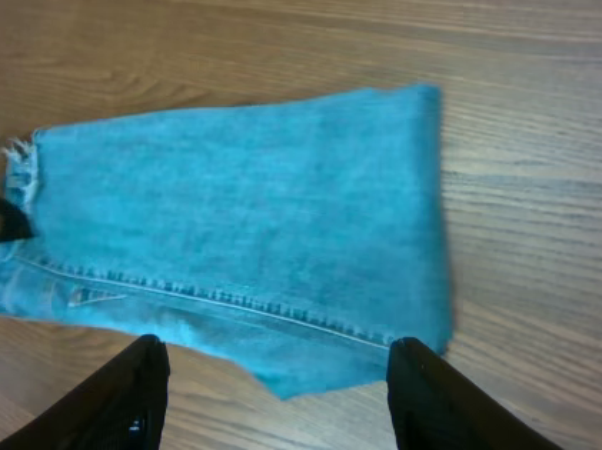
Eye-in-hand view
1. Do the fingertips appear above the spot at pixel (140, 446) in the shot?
yes
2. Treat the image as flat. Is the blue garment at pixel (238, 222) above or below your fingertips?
above
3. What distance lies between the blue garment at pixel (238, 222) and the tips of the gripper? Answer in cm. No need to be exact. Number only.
35
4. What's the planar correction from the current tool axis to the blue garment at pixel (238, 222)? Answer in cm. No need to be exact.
left by 4, down by 14
